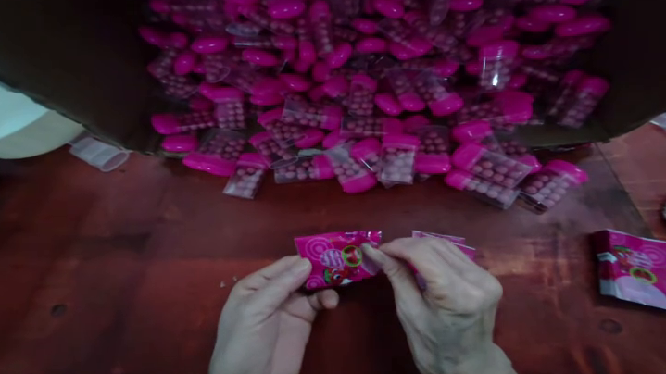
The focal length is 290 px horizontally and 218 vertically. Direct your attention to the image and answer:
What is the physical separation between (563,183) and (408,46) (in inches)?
9.97

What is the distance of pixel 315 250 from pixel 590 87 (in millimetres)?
340

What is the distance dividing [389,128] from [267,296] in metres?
0.230

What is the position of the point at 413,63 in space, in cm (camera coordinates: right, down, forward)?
(10.0, -20.4, 33.3)

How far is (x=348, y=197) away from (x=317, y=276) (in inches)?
4.57

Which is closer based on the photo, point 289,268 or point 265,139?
point 289,268

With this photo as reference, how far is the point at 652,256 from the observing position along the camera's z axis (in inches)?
9.98

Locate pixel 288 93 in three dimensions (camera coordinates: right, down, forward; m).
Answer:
(-0.055, -0.154, 0.344)

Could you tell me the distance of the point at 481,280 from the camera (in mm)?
184

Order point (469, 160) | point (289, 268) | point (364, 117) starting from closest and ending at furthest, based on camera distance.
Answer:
point (289, 268), point (469, 160), point (364, 117)

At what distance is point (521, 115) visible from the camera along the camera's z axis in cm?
27.3

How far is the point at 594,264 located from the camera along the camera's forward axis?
0.267 meters

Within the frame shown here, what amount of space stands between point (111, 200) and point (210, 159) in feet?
0.453

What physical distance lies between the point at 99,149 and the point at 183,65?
18.9 centimetres

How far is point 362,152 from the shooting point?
30.4cm

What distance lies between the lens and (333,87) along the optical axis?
1.067 feet

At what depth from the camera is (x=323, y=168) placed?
1.058 feet

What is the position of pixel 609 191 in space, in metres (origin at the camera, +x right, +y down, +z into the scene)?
(0.281, 0.005, 0.292)

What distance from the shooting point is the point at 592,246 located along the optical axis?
0.273 metres

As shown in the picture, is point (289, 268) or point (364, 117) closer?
point (289, 268)

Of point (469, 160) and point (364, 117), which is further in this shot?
point (364, 117)

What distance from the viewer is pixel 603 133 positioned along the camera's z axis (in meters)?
0.293

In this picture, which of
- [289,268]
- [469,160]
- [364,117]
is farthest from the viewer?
[364,117]
